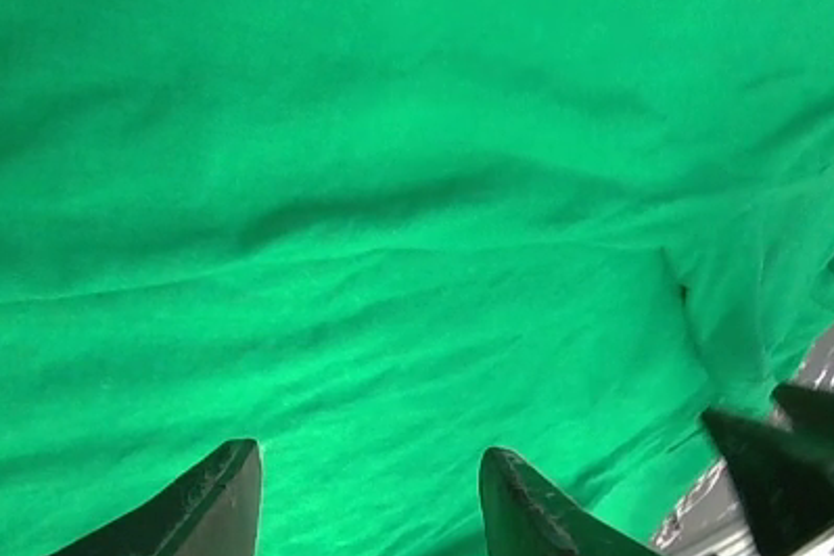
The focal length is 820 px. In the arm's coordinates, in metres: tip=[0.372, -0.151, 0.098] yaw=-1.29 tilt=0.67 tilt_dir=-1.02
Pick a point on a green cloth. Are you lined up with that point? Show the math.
Green cloth: at (122, 157)
Where the gripper would land if lowered vertically: (180, 269)
Offset right in the picture ≈ -0.007 m
Offset up in the picture ≈ 0.030 m
Picture right, in the arm's axes = (cos(yaw), sin(yaw)) = (cos(-1.29), sin(-1.29)) = (0.277, -0.961)
Picture up, in the arm's axes = (-sin(yaw), cos(yaw)) = (0.961, 0.277)
Move = offset right · picture right + offset up · picture up = -0.007 · (0.277, -0.961) + 0.030 · (0.961, 0.277) = (0.027, 0.015) m
Goal = tip + move = (0.372, -0.151) + (0.027, 0.015) = (0.399, -0.136) m
Length of the move = √(0.027² + 0.015²) = 0.031 m
Lined up (within 0.02 m)? 0.031 ≥ 0.02, so no
